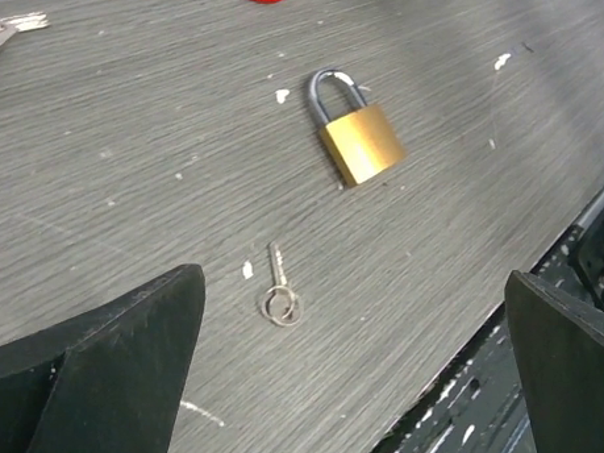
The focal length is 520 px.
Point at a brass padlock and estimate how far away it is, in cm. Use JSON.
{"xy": [362, 144], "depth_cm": 30.4}
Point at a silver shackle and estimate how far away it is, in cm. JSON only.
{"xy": [329, 73], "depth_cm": 32.2}
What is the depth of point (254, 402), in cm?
24.3
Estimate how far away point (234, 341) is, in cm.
24.6
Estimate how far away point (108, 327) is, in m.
0.096
